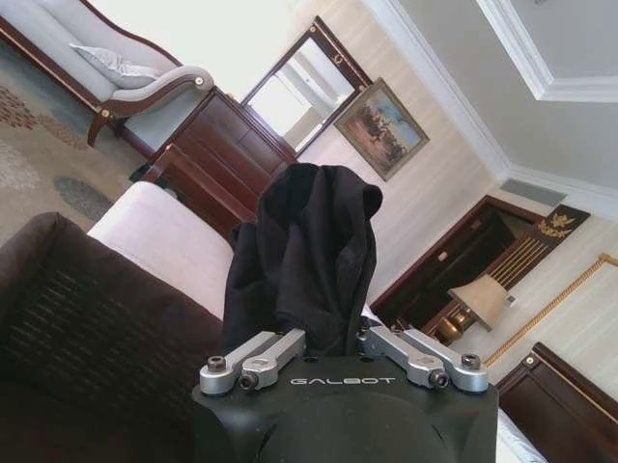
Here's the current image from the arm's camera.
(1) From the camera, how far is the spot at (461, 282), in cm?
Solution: Somewhere near 407.1 centimeters.
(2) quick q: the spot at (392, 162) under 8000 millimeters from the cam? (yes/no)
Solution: yes
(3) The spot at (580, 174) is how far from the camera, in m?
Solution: The camera is 3.193 meters from the spot at (580, 174).
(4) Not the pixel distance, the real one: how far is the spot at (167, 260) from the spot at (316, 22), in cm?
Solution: Around 281.2 centimeters.
